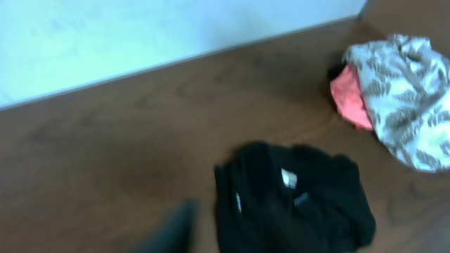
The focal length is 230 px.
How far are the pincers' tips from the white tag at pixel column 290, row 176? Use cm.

About 32 centimeters from the white tag at pixel column 290, row 176.

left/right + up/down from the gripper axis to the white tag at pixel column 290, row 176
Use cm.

The sideways and vertical offset from the gripper's axis to the white tag at pixel column 290, row 176 is 11 centimeters right and 18 centimeters down.

